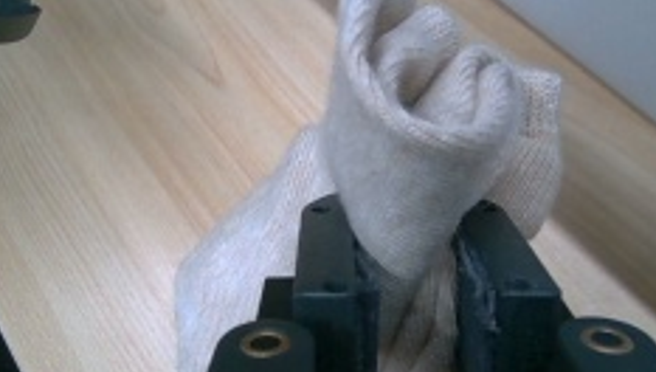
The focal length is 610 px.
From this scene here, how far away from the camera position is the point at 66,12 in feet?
0.912

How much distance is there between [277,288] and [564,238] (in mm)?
130

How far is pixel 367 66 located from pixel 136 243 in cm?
16.8

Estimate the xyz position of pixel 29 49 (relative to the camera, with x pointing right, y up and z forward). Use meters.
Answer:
(-0.133, 0.061, 0.277)

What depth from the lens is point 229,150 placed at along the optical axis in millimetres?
230

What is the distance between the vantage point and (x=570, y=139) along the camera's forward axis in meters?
0.197

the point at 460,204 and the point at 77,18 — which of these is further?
the point at 77,18

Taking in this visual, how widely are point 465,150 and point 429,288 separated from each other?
0.024 meters

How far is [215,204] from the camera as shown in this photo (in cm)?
22.4

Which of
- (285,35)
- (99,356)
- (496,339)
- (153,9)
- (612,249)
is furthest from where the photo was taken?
(153,9)

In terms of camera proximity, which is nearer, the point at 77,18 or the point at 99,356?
the point at 99,356

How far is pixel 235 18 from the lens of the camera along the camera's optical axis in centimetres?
25.1

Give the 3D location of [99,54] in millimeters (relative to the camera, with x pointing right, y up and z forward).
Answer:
(-97, 56, 264)

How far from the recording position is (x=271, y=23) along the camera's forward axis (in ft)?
0.802

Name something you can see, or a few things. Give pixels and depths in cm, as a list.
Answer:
- beige sock (426, 131): 7.9 cm

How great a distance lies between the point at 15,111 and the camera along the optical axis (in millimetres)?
266

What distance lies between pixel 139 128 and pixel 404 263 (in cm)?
18.2

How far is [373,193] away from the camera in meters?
0.086
